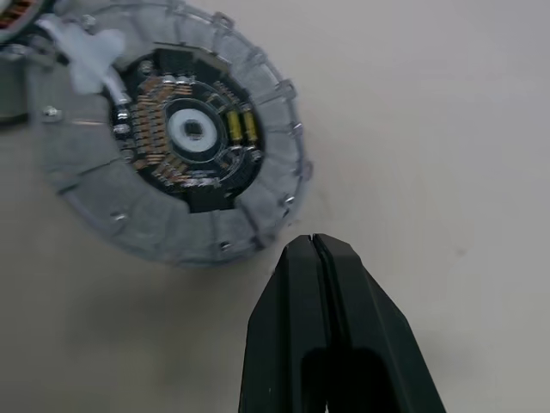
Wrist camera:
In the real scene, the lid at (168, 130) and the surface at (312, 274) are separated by 6.4 centimetres, point to point.
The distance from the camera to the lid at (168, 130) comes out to 10.4 centimetres.
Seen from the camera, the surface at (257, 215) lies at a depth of 10.6 centimetres.
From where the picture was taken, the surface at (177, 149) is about 10.3 centimetres away.
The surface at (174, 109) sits 10.6 centimetres from the camera.
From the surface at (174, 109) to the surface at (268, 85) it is 3.4 centimetres.
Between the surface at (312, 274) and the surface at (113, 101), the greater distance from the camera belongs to the surface at (113, 101).
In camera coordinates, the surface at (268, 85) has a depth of 11.8 centimetres.
